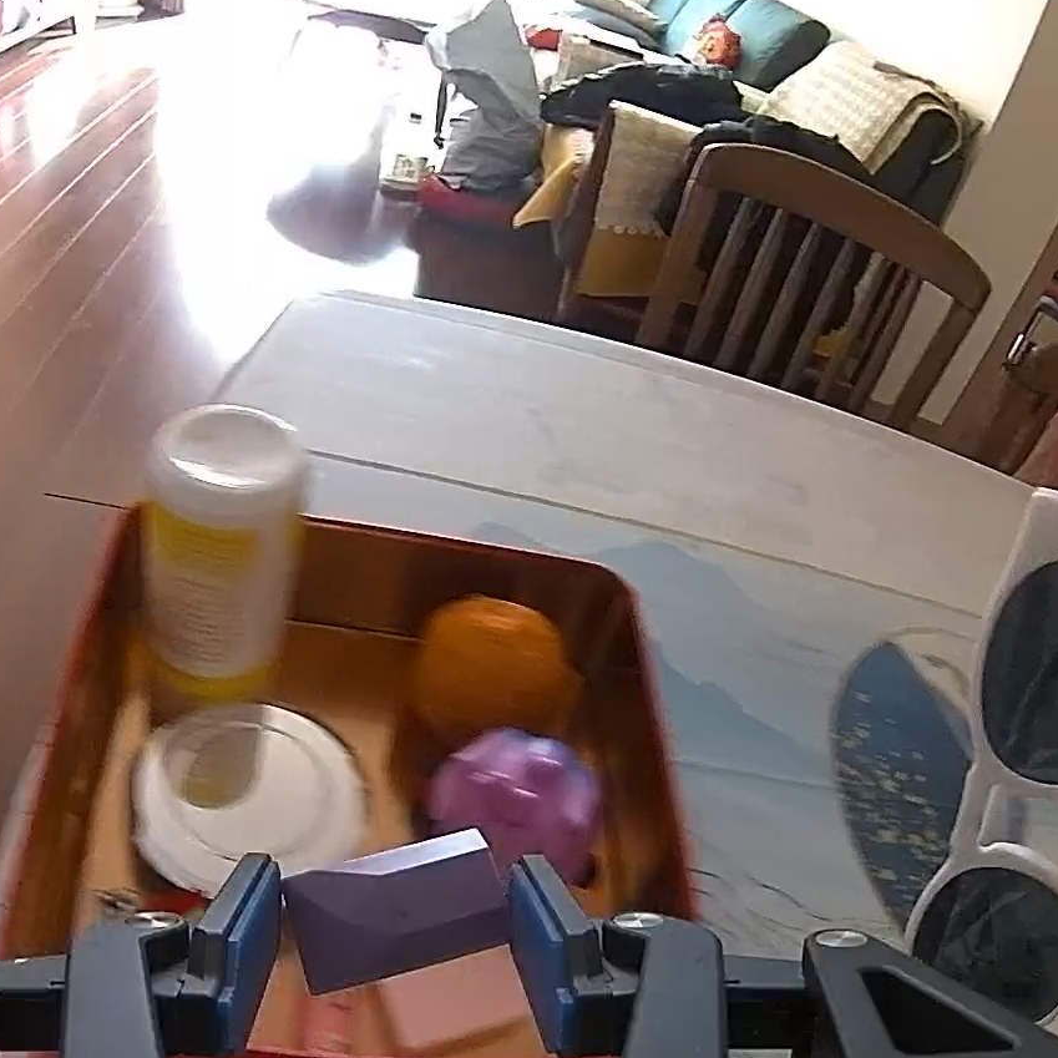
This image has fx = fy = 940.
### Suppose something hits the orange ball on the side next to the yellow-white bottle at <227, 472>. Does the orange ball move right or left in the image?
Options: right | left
right

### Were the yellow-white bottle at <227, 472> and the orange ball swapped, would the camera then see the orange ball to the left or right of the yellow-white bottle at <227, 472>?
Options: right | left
left

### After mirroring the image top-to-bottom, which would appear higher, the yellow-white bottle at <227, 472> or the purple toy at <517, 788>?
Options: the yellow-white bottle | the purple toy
the purple toy

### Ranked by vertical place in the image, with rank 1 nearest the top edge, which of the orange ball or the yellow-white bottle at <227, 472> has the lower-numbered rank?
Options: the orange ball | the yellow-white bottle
the yellow-white bottle

